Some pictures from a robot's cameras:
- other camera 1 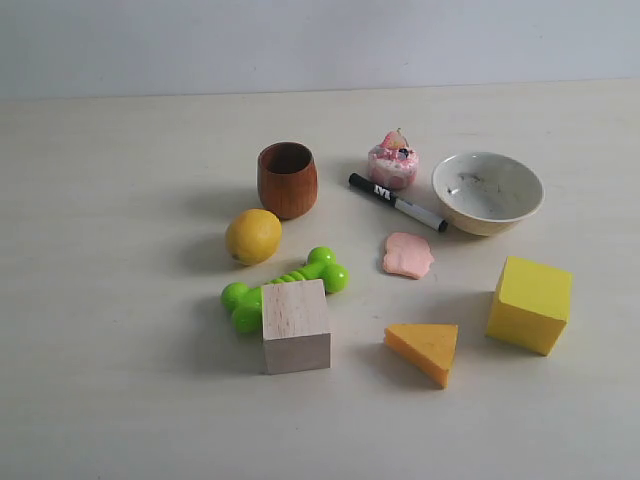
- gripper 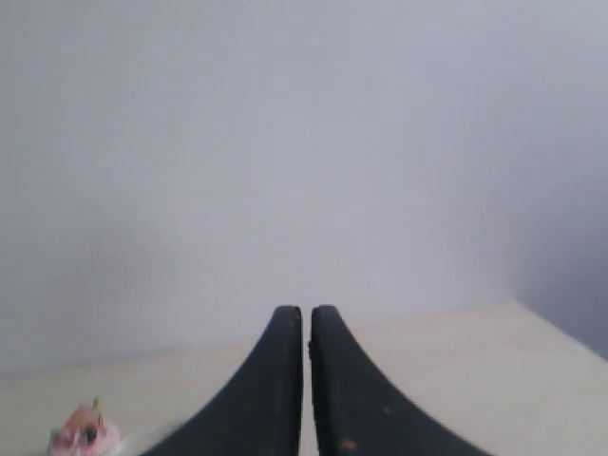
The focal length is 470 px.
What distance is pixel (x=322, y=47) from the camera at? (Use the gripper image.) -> Close to 0.642 m.
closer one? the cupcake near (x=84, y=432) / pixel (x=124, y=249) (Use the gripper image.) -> I'd say the cupcake near (x=84, y=432).
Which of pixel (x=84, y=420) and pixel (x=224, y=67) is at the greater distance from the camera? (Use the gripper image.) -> pixel (x=224, y=67)
